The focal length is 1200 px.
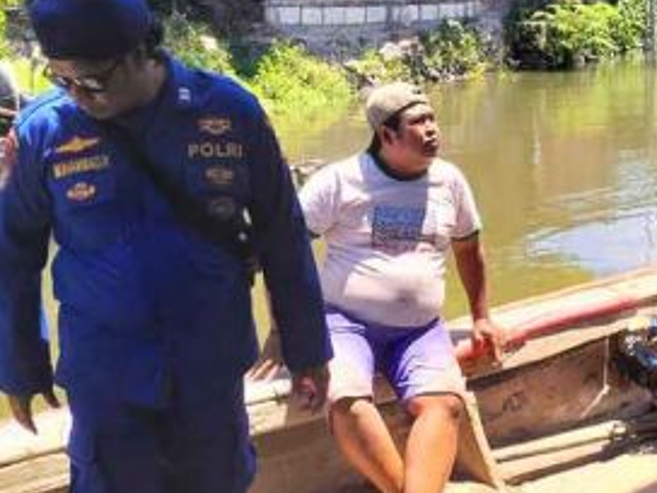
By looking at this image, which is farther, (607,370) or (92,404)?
(607,370)

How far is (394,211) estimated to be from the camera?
11.6ft

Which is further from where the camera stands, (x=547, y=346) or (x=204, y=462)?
(x=547, y=346)

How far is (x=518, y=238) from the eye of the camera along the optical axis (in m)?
10.7

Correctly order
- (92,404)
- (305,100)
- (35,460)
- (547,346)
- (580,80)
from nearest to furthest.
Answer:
1. (92,404)
2. (35,460)
3. (547,346)
4. (305,100)
5. (580,80)

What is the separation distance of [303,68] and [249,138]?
16.2 m

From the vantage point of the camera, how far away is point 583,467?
396cm

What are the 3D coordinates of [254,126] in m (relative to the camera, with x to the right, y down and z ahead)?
(-0.14, -0.24, 2.38)

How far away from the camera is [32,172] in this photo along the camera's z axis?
2.35 metres

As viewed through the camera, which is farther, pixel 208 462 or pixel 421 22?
pixel 421 22

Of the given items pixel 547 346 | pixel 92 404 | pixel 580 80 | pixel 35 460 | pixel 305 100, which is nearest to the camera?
pixel 92 404

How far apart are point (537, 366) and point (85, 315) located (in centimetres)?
210

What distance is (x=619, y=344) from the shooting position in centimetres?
420

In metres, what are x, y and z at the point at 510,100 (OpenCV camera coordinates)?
(2.90, -2.32, 18.86)

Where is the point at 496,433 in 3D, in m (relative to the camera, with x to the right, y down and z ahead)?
(0.57, 0.63, 4.06)

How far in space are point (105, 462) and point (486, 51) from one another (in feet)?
65.8

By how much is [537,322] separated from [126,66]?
7.08 ft

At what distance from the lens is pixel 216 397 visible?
2.39m

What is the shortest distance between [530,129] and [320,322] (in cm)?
1403

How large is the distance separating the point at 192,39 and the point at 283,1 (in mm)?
2247

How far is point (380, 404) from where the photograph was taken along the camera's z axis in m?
3.59

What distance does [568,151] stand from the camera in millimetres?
14746

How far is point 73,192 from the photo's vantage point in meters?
2.30
